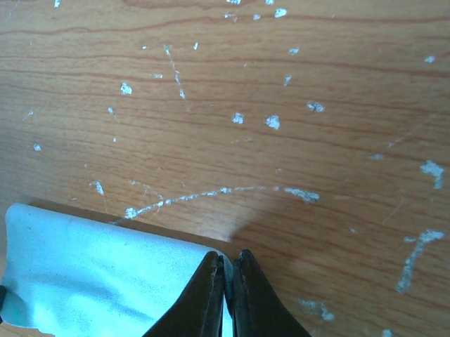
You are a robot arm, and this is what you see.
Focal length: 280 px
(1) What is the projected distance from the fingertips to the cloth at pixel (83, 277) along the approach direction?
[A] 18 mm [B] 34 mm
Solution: A
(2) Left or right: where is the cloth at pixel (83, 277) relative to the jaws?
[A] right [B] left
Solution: B
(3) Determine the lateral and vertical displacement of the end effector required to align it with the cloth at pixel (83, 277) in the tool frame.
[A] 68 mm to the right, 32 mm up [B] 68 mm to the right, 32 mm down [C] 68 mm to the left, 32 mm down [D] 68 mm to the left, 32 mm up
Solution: C
